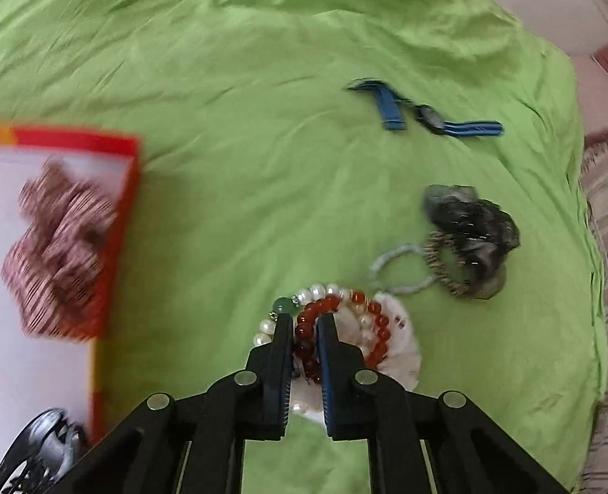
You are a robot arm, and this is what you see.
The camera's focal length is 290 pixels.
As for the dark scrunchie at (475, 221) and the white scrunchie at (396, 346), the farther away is the dark scrunchie.
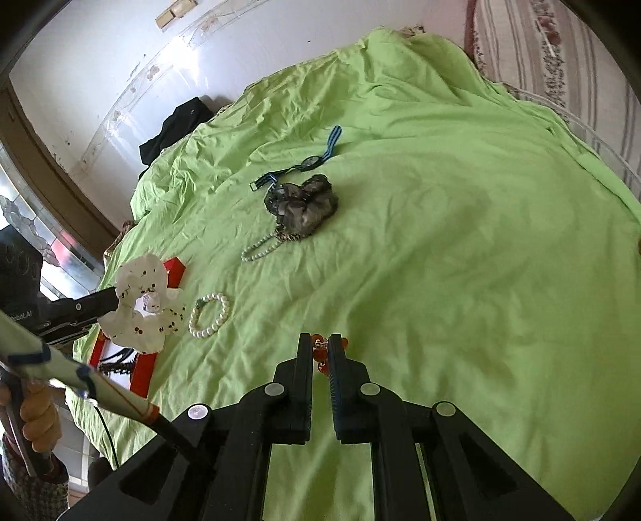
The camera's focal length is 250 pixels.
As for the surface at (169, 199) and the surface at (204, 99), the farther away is the surface at (204, 99).
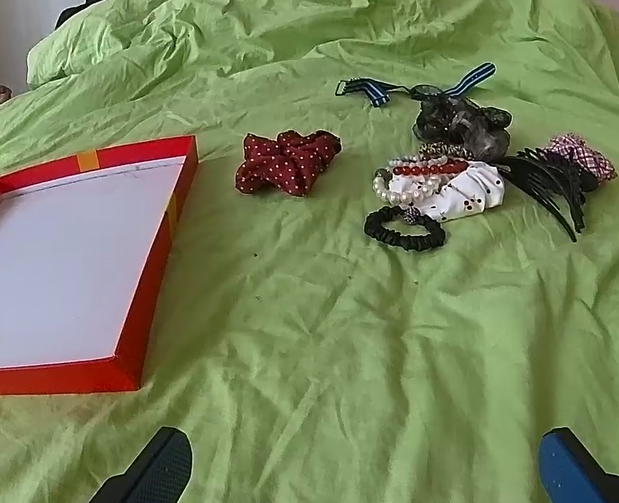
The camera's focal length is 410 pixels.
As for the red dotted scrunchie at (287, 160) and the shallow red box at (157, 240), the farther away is the red dotted scrunchie.
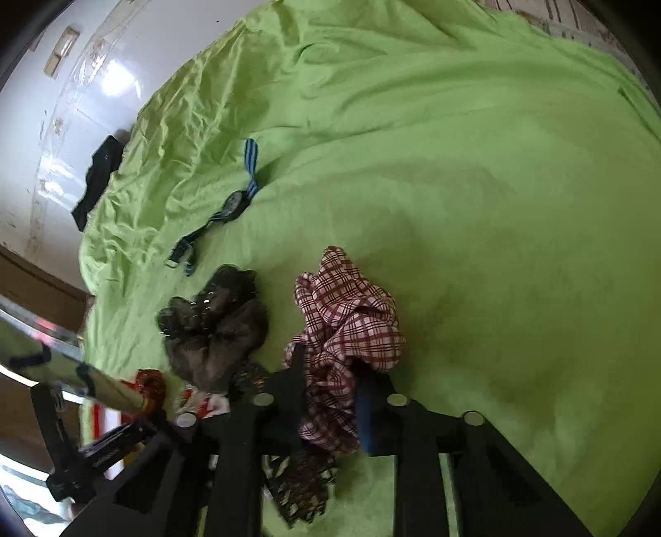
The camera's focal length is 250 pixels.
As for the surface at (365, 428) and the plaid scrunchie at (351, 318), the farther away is the plaid scrunchie at (351, 318).
